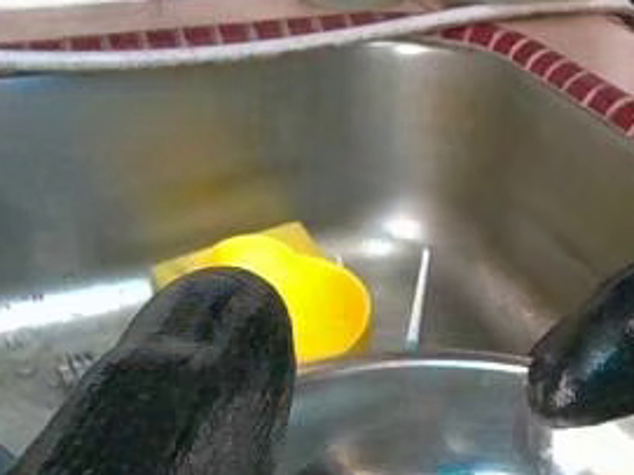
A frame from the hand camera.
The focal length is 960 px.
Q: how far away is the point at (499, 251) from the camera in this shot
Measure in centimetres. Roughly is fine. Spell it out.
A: Fifty-five centimetres.
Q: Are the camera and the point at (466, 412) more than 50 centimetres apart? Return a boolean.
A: False
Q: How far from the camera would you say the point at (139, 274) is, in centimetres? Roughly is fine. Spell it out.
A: Fifty-seven centimetres.
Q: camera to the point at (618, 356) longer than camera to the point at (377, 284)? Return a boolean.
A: False
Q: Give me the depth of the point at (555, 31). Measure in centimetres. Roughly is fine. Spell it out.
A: Fifty-four centimetres.
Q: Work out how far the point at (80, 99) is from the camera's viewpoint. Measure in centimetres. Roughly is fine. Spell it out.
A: Fifty-two centimetres.
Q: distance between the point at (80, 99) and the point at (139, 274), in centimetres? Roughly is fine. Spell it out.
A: Eleven centimetres.
